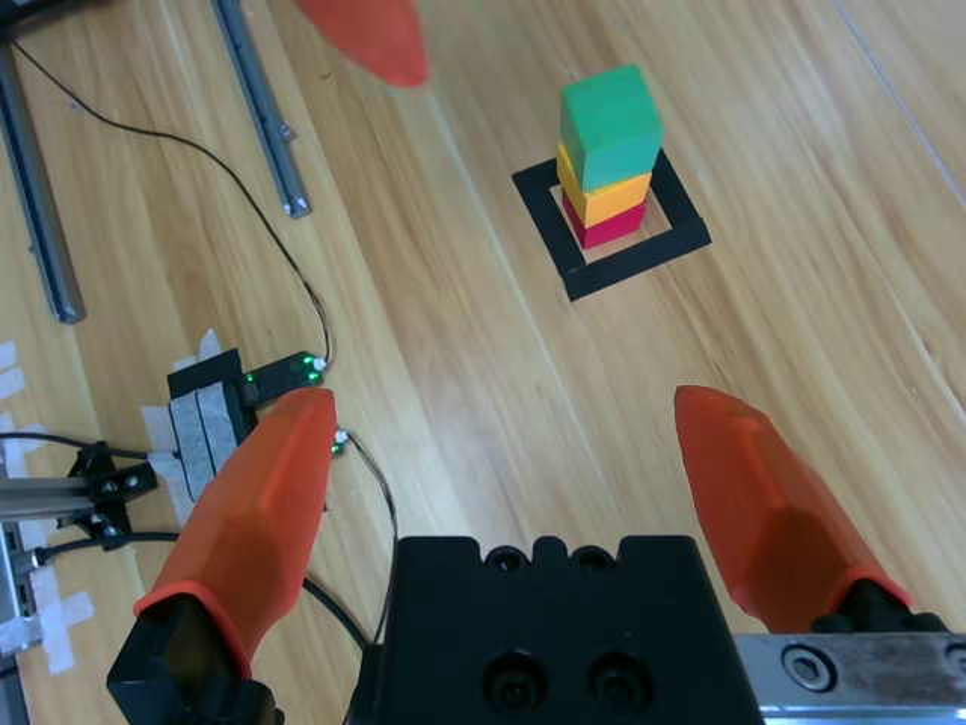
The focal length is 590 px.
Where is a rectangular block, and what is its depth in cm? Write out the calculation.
Location: (612, 132)
Edges: (593, 76), (627, 178)
Apparent span = sqrt((627 - 593)^2 + (178 - 76)^2) = 108 px
True span ≈ 5.4 cm
Depth = focal length * true span / apparent span = 590 * 5.4 / 108 = 29.5 cm
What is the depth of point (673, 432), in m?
0.377
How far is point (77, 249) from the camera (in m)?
0.447
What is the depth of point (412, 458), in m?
0.393
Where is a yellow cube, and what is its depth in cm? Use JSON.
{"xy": [598, 204], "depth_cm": 34.0}
